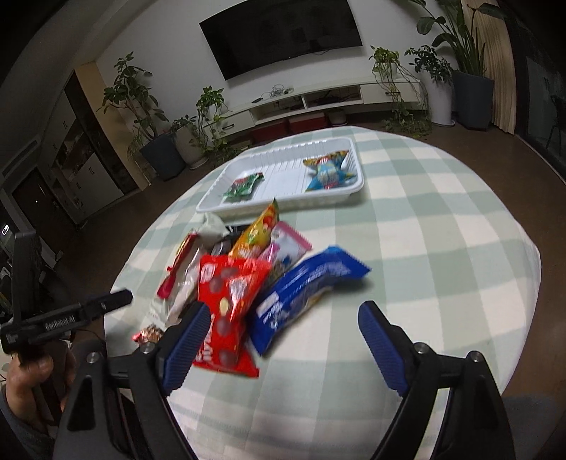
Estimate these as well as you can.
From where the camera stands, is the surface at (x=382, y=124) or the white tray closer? Closer: the white tray
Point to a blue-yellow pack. (x=328, y=170)
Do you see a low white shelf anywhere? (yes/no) Yes
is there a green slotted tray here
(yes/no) No
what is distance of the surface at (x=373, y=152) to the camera 37.2 centimeters, roughly.
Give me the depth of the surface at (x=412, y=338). The depth is 15.1 centimeters.
